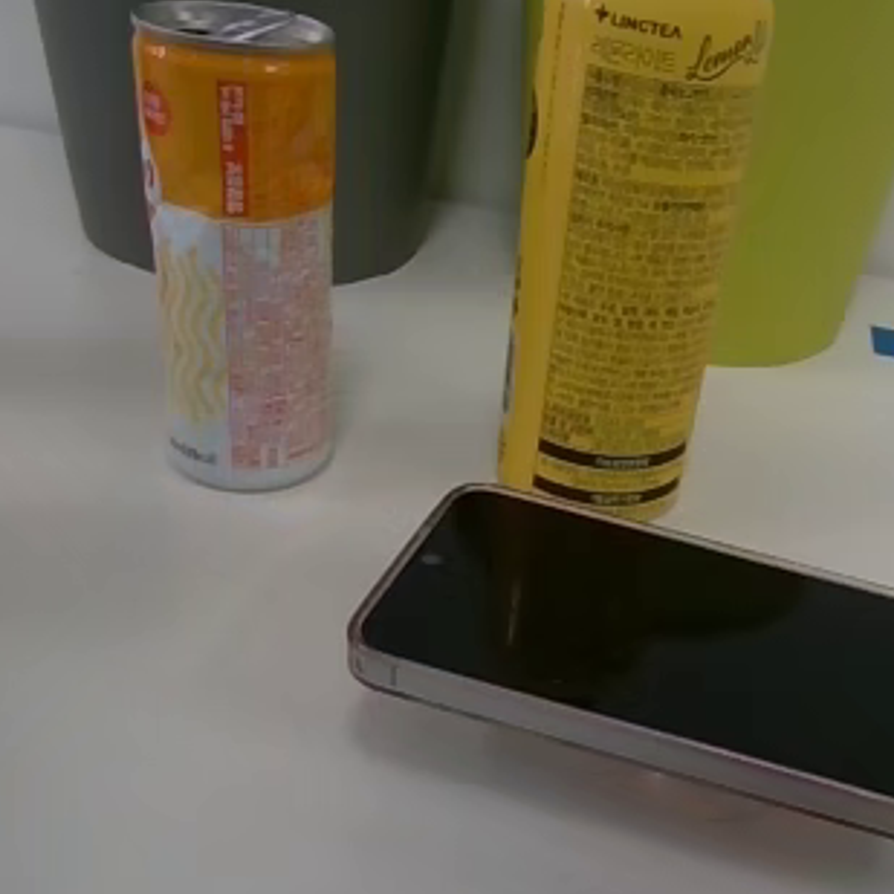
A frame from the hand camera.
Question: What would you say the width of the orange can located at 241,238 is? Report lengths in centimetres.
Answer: 4.9 cm.

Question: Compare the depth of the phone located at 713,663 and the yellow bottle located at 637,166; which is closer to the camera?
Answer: The phone.

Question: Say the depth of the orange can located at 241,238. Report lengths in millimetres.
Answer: 311 mm.

